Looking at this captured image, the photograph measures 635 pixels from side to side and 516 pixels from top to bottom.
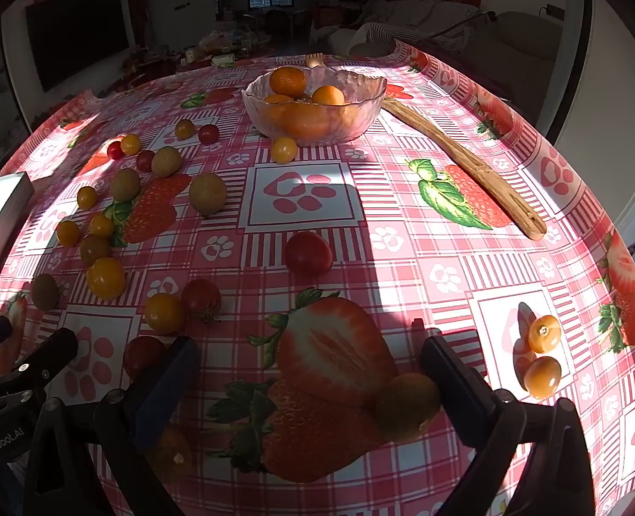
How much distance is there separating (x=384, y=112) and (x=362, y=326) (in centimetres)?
25.7

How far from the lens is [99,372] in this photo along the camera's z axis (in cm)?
9.4

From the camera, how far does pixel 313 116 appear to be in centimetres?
16.9

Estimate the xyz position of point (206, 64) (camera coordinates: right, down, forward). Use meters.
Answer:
(-0.692, -1.246, 1.257)

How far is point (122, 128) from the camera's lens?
273 mm

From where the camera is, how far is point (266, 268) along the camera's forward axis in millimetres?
137

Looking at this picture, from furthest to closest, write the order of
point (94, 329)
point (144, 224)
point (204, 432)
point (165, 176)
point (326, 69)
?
point (326, 69) → point (165, 176) → point (144, 224) → point (94, 329) → point (204, 432)

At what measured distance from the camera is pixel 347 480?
77 millimetres

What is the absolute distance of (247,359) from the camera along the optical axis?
108 millimetres

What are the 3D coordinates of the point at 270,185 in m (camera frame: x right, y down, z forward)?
(-0.032, -0.051, 0.178)

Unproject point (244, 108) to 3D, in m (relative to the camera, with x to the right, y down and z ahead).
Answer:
(-0.086, -0.179, 0.272)

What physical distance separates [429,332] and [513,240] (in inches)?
4.26

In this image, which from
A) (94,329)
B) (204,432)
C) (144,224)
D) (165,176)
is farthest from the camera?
(165,176)

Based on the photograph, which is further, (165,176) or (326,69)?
(326,69)

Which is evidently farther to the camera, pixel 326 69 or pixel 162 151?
pixel 326 69

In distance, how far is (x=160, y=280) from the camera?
130 mm

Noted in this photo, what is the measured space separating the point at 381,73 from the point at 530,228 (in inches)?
15.56

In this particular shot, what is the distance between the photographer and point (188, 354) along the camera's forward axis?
9.3 cm

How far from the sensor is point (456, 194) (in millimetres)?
178

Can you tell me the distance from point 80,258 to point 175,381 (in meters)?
0.14

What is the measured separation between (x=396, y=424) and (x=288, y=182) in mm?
160

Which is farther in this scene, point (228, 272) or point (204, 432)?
point (228, 272)

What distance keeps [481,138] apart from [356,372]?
284mm
